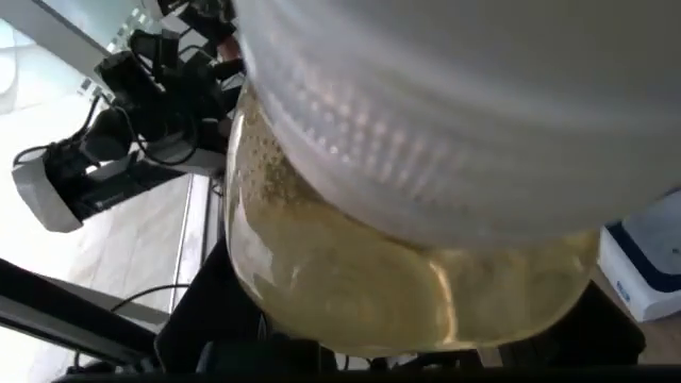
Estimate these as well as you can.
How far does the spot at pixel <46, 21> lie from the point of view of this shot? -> 7.6 ft
